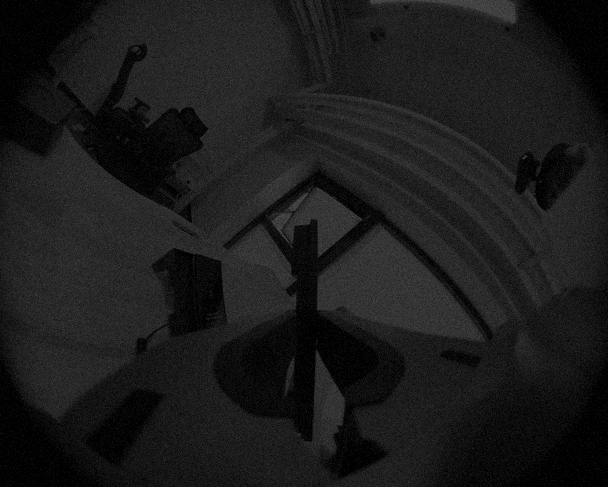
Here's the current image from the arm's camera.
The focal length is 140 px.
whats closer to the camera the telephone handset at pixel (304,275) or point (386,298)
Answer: the telephone handset at pixel (304,275)
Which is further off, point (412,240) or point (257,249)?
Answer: point (257,249)
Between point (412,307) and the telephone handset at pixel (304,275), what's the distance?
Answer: ~1263 mm
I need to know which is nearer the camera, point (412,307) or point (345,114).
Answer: point (412,307)
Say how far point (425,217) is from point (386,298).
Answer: ~676 mm
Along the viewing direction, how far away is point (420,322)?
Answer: ~842 mm
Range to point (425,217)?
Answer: ~834 mm
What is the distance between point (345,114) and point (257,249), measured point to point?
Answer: ~1596 mm
